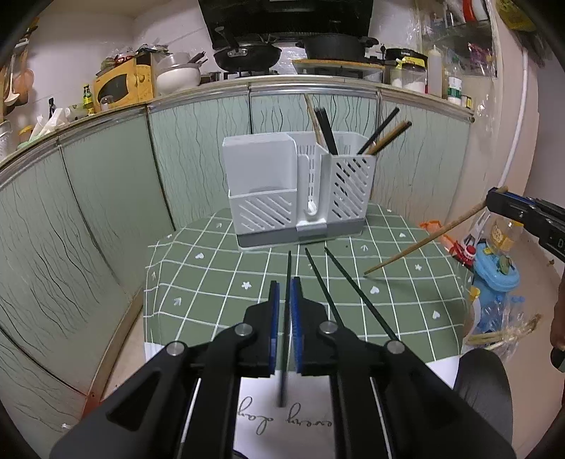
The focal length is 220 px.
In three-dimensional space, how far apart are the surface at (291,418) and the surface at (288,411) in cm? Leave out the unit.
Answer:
0.9
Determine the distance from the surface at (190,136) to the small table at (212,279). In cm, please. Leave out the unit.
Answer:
65.9
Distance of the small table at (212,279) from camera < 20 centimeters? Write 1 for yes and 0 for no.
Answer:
0
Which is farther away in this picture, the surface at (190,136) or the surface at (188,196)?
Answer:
surface at (188,196)
